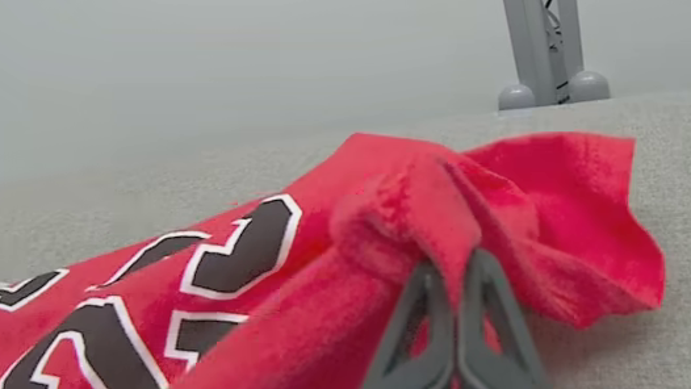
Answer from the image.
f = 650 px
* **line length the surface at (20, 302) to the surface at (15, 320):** 9 millimetres.
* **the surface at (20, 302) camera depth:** 236 millimetres.
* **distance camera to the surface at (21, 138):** 895 millimetres.
